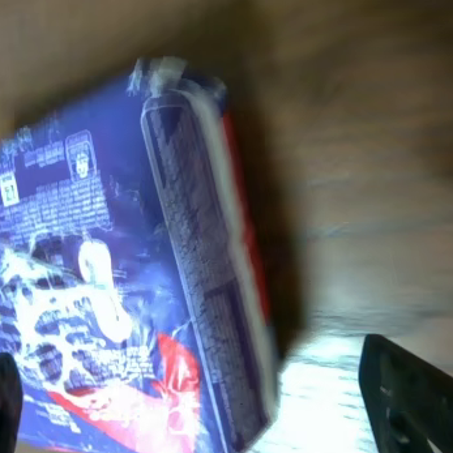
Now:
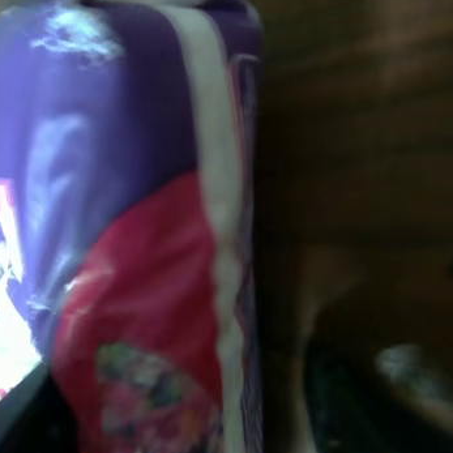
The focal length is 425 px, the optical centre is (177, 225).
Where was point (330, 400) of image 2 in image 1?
on the gripper
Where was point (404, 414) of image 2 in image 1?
on the gripper
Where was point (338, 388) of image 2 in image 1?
on the gripper
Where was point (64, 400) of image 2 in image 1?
on the gripper
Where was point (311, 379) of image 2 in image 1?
on the gripper
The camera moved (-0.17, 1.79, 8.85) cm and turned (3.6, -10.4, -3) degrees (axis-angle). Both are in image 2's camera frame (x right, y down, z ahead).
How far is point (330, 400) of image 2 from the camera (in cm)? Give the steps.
Same point in image 1: it moves with the camera, so can't triangulate
Depth ≈ 7.7 cm
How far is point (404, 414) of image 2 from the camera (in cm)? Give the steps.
Same point in image 1: it moves with the camera, so can't triangulate
Depth ≈ 6.1 cm
